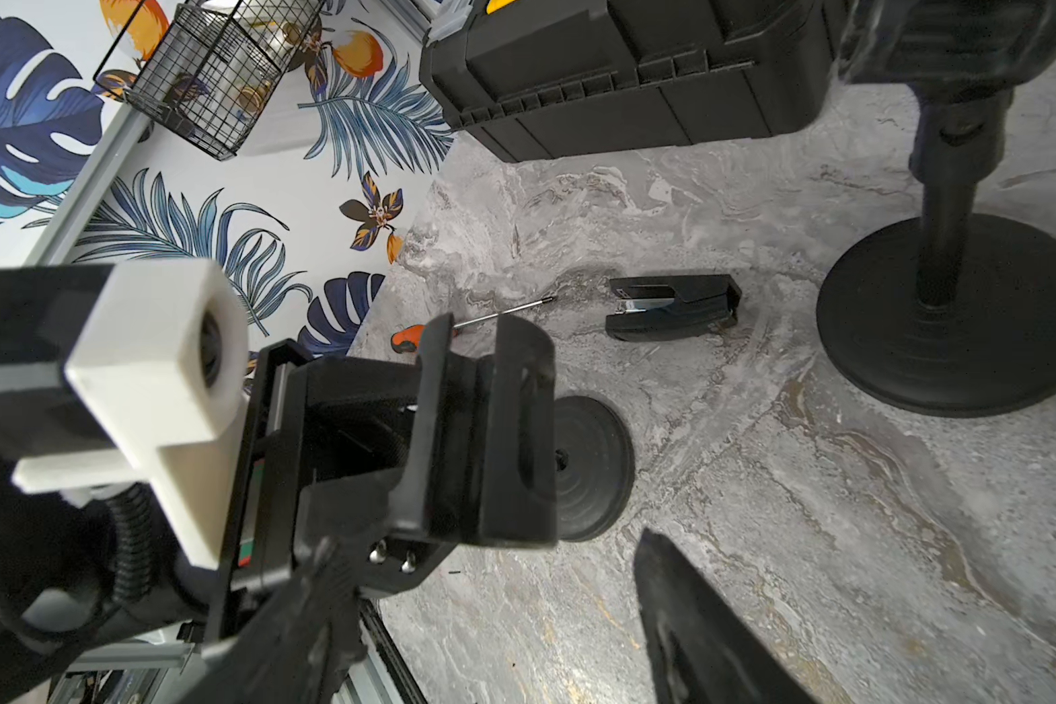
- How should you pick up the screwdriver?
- Grip it by its handle.
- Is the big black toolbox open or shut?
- The toolbox is shut.
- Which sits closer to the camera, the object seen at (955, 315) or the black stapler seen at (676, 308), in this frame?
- The object seen at (955, 315) is nearer.
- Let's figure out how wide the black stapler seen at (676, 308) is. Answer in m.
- It's about 0.049 m across.
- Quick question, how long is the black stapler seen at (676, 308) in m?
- I'd say 0.092 m.
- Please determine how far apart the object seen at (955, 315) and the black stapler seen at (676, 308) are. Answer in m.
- About 0.154 m apart.
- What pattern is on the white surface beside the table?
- It has a tropical pattern of blue leaves with orange fruit and flowers.
